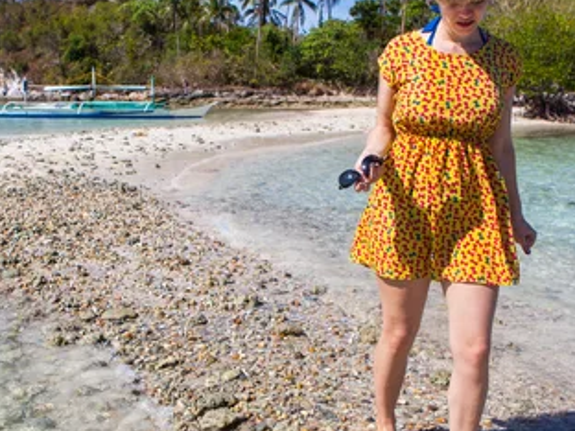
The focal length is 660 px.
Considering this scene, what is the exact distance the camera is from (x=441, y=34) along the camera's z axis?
8.55 ft

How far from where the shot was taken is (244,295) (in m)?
5.49

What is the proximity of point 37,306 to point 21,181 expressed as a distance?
25.5 feet

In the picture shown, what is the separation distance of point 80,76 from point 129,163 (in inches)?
2364

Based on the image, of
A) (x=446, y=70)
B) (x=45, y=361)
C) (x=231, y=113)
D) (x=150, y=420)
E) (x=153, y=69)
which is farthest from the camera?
(x=153, y=69)

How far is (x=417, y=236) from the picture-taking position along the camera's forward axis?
2.62 meters

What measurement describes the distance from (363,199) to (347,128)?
19663mm

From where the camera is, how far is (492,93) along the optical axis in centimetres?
252

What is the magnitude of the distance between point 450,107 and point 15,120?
1537 inches

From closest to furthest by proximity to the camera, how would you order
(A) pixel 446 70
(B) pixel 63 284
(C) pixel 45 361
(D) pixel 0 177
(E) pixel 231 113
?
(A) pixel 446 70, (C) pixel 45 361, (B) pixel 63 284, (D) pixel 0 177, (E) pixel 231 113

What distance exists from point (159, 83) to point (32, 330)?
61.0 metres

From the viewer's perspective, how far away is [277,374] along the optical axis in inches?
157

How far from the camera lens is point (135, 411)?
3.58 metres

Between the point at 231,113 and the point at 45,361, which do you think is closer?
the point at 45,361

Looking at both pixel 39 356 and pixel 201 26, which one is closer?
pixel 39 356

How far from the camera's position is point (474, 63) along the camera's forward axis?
2551 millimetres

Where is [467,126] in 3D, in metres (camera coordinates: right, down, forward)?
(0.65, -0.33, 2.52)

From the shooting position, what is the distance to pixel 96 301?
5377 millimetres

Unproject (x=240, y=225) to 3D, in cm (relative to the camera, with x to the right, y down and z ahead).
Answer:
(-63, 13, 879)

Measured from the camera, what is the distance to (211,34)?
69.3 meters

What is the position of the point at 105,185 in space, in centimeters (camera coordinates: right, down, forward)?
(-330, -55, 1177)

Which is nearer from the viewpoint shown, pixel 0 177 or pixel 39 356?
pixel 39 356

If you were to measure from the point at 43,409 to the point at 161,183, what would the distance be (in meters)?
9.28
